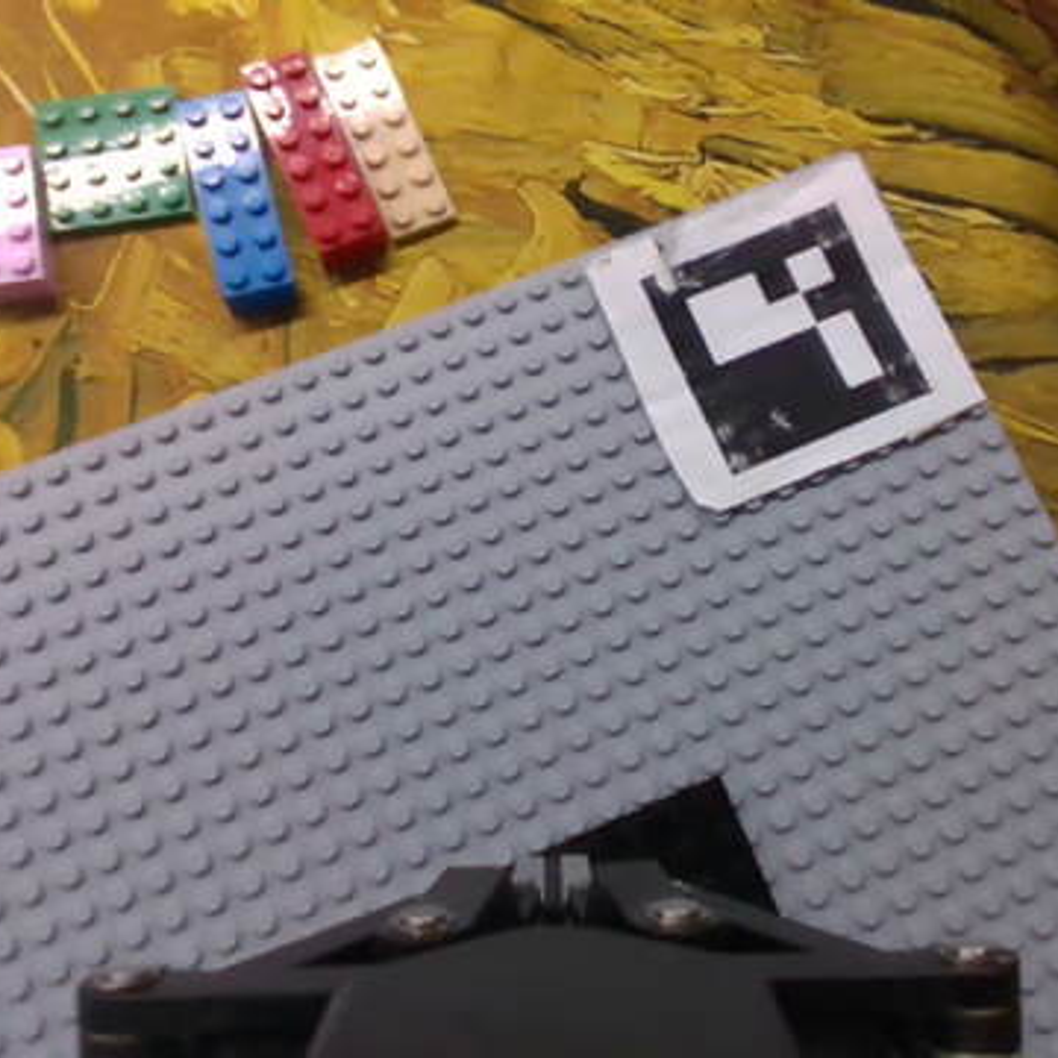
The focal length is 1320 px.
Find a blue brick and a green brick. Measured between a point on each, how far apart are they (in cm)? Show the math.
Blue brick: at (242, 221), depth ~ 28.8 cm
Green brick: at (110, 148), depth ~ 29.7 cm
Gap across the image ~ 3.7 cm
Depth gap = 29.7 - 28.8 = 0.9 cm
Straight-line distance = sqrt(gap across the image**2 + depth gap**2) = sqrt(3.7**2 + 0.9**2) = 3.8 cm
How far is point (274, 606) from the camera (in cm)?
27.6
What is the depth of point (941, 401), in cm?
29.5
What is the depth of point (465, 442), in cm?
28.8
